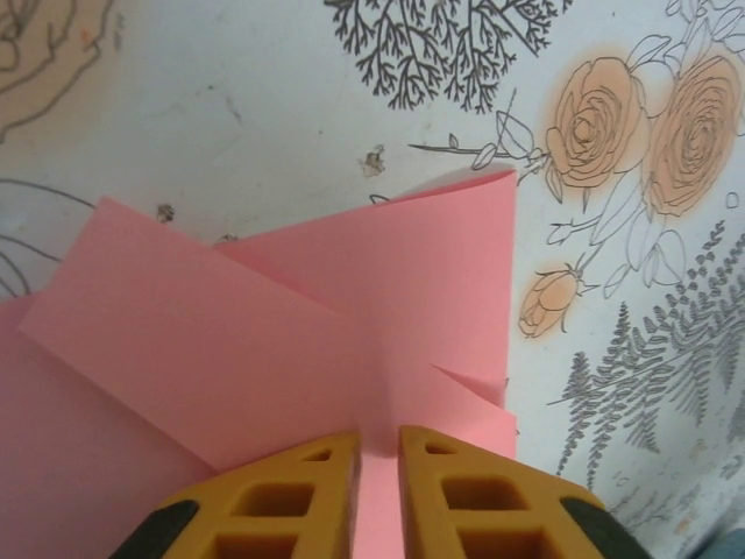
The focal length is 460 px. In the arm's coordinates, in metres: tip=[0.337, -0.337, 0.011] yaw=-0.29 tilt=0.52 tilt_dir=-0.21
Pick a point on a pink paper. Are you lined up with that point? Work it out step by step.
Pink paper: pixel (86, 468)
Going straight down, the gripper lands at: (375, 449)
Gap right in the picture: about -0.048 m
Gap up in the picture: about 0.019 m, ignoring height (the point only appears below the landing spot because of the viewpoint)
Picture right, in the arm's axes = (cos(yaw), sin(yaw)) = (cos(-0.29), sin(-0.29)) = (0.958, -0.286)
Picture up, in the arm's axes = (-sin(yaw), cos(yaw)) = (0.286, 0.958)
Move = gap right * picture right + gap up * picture up = -0.048 * (0.958, -0.286) + 0.019 * (0.286, 0.958) = (-0.041, 0.032) m
Goal = tip + move = (0.337, -0.337) + (-0.041, 0.032) = (0.296, -0.305) m
Length of the move = sqrt((-0.041)^2 + 0.032^2) = 0.052 m
Lined up (within 0.02 m)? 0.052 >= 0.02, so no
